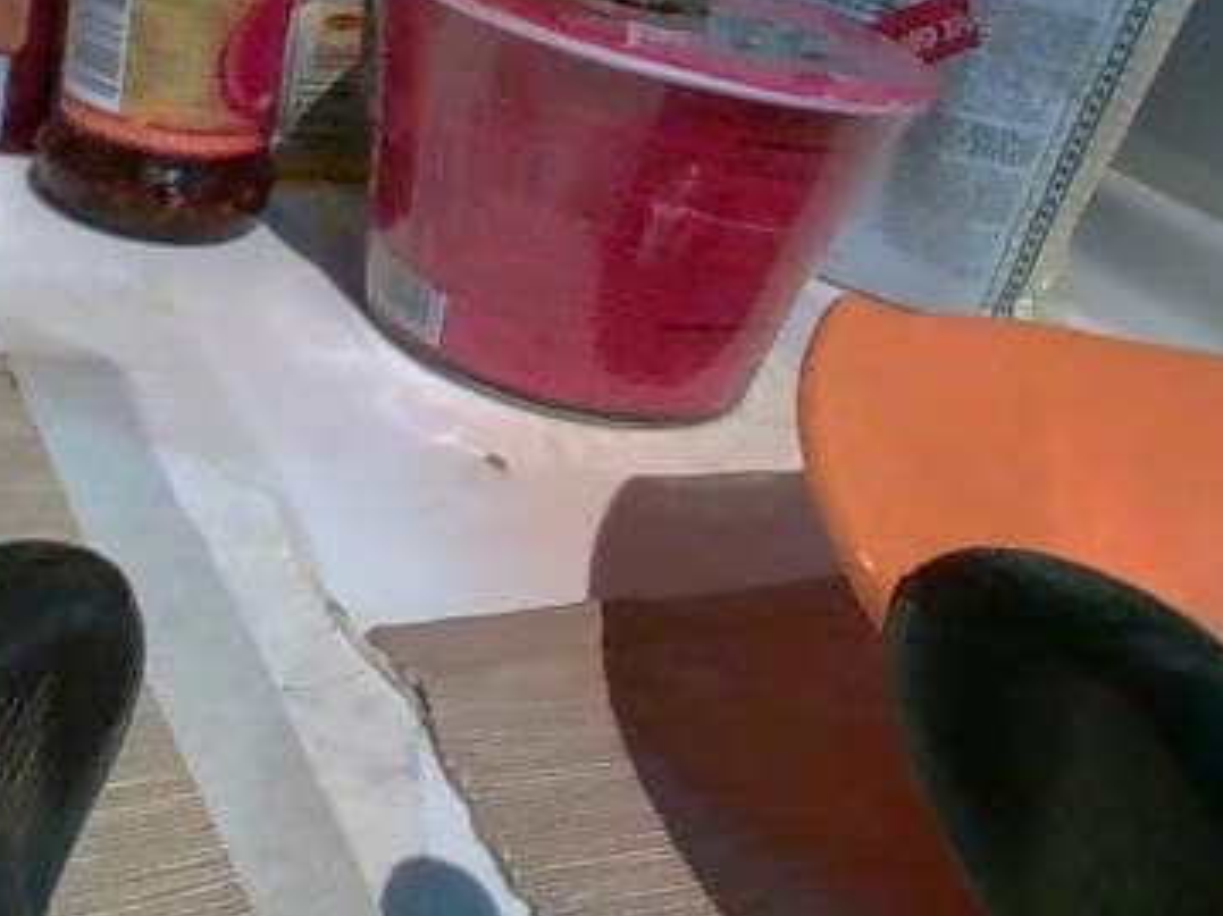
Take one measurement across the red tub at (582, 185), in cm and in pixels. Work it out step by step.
Actual size ~ 10.3 cm
Edges: (380, 145), (828, 235)
Size in pixels = sqrt((828 - 380)**2 + (235 - 145)**2) = 457 px
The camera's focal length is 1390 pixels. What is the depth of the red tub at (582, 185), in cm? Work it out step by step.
Depth = focal length * actual size / size in pixels = 1390 * 10.3 / 457 = 31.3 cm
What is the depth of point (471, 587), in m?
0.255
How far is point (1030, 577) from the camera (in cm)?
9.2
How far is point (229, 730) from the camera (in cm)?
20.6
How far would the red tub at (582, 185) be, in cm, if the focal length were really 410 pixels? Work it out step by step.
Depth = focal length * actual size / size in pixels = 410 * 10.3 / 457 = 9.2 cm
